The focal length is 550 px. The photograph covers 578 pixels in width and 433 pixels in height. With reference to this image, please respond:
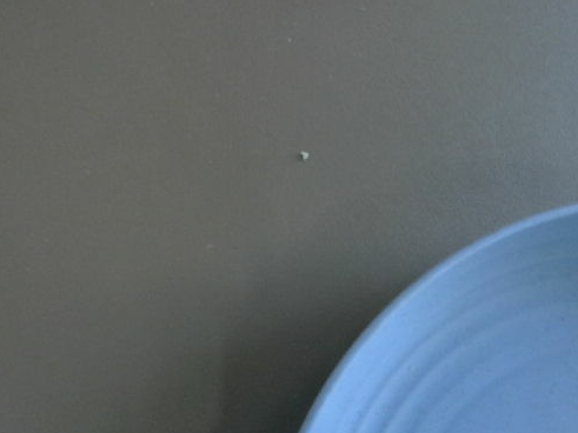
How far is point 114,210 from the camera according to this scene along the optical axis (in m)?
0.167

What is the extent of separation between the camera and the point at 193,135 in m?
0.174

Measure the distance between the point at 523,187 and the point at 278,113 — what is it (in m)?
0.085

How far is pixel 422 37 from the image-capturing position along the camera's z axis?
18.8cm

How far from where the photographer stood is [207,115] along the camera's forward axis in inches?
6.89

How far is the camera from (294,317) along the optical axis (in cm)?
17.2

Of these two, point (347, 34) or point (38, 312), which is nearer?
point (38, 312)

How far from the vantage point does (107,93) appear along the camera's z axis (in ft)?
0.562

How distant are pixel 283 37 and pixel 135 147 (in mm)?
61

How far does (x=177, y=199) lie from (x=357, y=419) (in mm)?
84

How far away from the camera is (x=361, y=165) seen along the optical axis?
0.180 meters

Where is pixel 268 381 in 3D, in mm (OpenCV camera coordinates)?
(-6, 51, 168)

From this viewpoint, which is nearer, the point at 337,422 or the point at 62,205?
the point at 337,422

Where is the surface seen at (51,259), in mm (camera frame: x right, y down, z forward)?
(-72, 13, 163)

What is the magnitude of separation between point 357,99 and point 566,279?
0.281 feet

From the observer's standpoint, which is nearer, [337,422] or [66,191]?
[337,422]

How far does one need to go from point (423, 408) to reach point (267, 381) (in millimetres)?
47

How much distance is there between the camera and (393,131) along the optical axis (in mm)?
183

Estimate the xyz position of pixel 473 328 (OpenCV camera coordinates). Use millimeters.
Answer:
(55, 34, 166)

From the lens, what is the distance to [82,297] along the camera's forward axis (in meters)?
0.163

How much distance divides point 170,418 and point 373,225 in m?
0.087
